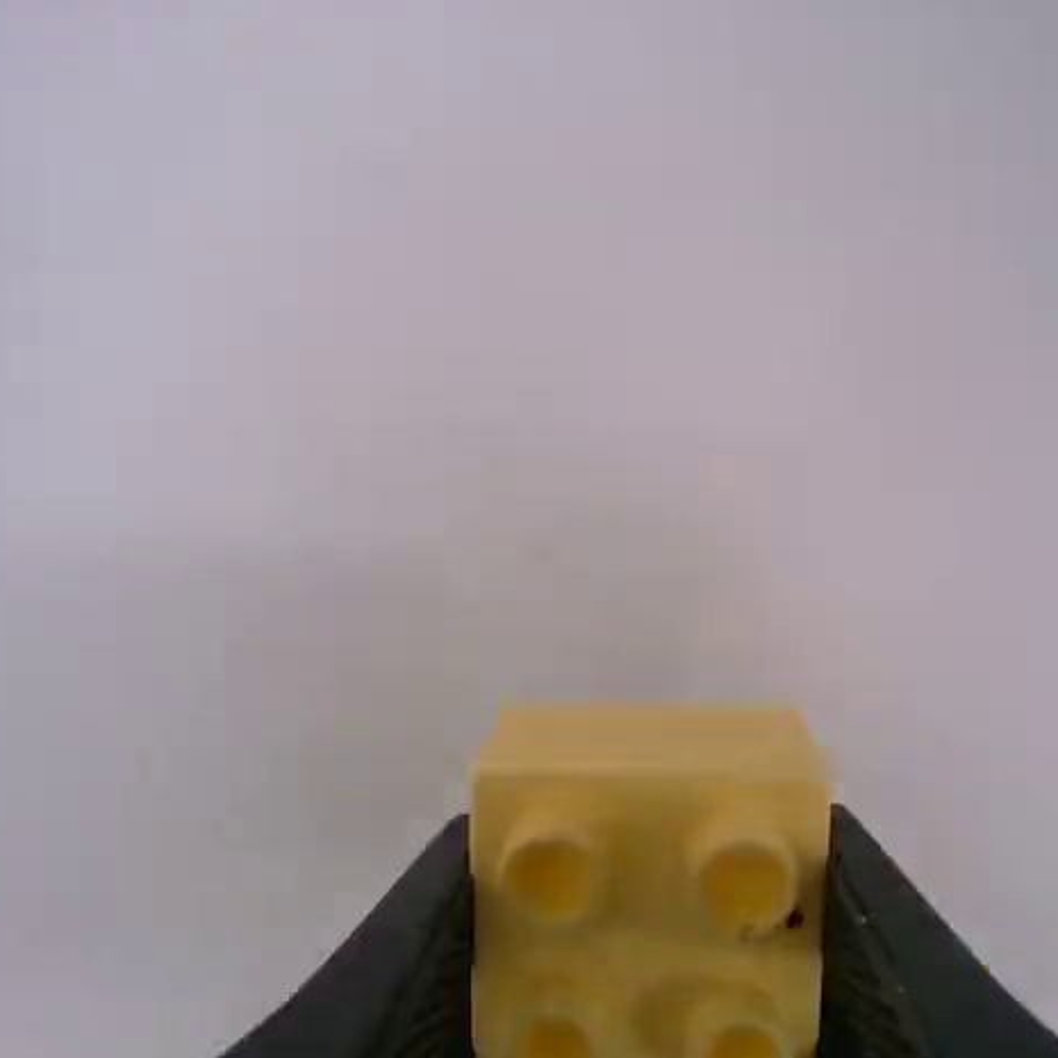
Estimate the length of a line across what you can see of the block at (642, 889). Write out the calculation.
Physical size ~ 3.1 cm
Edge pixels: (476, 889), (822, 889)
Size in pixels = 822 - 476 = 346 px
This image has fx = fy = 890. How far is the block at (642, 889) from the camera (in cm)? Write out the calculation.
Depth = focal length * physical size / size in pixels = 890 * 3.1 / 346 = 8.0 cm
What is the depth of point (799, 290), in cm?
16.4
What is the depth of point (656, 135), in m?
0.165
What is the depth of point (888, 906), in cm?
7.0
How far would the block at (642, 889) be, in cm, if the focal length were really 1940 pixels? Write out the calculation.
Depth = focal length * physical size / size in pixels = 1940 * 3.1 / 346 = 17.4 cm
